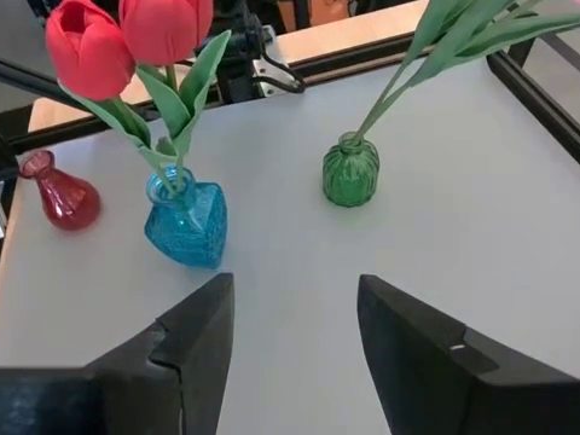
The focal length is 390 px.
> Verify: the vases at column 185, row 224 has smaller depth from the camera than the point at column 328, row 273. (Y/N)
Y
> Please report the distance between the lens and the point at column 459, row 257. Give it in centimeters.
42.2 centimeters
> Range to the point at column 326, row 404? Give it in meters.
0.351 meters
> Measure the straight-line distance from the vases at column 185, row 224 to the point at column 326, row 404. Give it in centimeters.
20.8 centimeters
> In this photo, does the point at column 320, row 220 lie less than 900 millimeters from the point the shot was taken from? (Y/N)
Y
